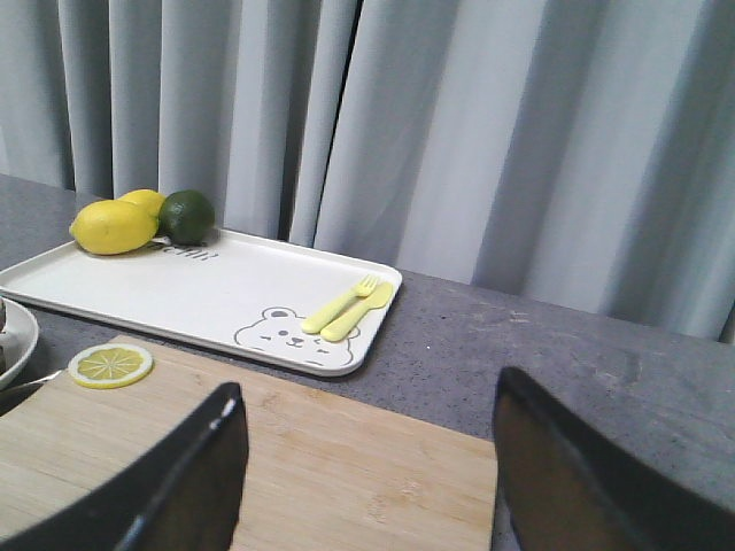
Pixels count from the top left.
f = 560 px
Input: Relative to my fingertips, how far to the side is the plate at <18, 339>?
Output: 27.1 cm left, more or less.
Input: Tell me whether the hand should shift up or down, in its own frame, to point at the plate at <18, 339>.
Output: Move down.
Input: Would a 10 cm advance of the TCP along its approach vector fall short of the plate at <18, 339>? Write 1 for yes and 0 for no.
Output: 1
